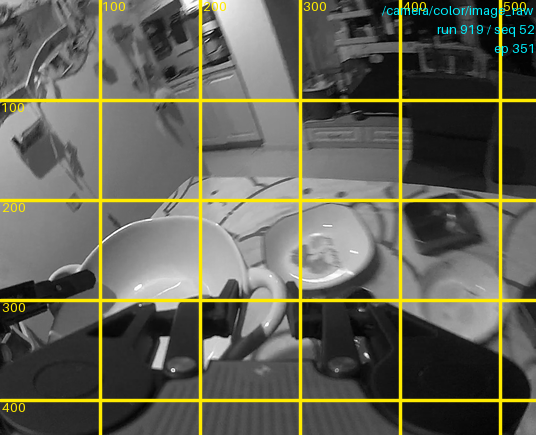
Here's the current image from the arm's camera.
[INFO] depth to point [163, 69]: 9.5 feet
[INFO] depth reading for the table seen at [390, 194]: 1.9 feet
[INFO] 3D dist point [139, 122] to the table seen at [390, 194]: 3.3 feet
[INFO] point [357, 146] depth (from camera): 7.0 feet
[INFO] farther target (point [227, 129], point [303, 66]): point [227, 129]
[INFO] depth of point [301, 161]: 7.3 feet
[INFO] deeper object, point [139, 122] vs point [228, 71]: point [228, 71]
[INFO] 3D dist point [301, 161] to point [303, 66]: 2.8 feet
